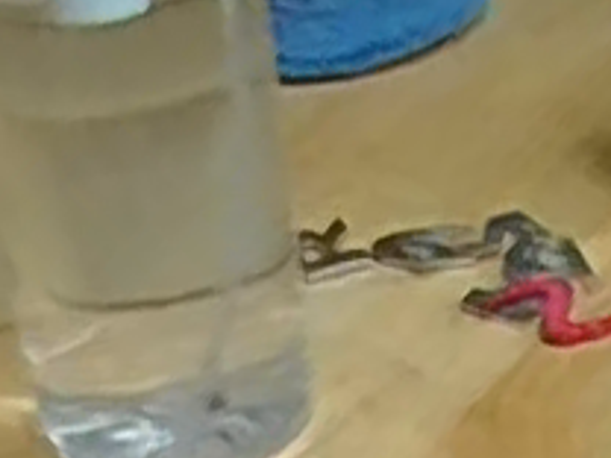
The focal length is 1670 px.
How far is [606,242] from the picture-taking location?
1.501 ft

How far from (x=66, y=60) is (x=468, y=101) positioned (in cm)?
21.7

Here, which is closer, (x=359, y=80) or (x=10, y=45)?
(x=10, y=45)

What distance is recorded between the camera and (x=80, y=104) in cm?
35.8

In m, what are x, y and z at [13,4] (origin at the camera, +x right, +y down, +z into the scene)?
(-0.060, -0.046, 0.344)

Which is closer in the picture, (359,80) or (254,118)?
(254,118)

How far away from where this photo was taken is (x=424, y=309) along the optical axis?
1.431 ft

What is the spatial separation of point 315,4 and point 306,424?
0.23 m

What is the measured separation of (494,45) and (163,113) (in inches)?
9.67

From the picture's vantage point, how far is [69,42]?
0.35m

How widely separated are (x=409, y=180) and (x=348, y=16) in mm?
104

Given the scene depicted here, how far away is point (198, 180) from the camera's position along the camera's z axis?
372 millimetres

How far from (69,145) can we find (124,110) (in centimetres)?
1.5

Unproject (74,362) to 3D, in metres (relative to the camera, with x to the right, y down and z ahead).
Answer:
(-0.054, 0.031, 0.389)

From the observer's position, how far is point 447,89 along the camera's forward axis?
1.811 ft

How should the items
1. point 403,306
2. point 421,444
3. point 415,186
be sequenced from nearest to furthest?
point 421,444
point 403,306
point 415,186

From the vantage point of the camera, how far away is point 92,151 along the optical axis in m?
0.36

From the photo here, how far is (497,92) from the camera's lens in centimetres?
54.9

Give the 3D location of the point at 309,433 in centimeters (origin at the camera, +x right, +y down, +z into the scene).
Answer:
(0.1, 4.8, 39.7)

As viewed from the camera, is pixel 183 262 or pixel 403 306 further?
pixel 403 306

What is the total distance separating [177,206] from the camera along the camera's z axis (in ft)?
1.23

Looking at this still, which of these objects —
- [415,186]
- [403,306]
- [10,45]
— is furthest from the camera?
[415,186]

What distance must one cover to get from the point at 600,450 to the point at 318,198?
14.1cm
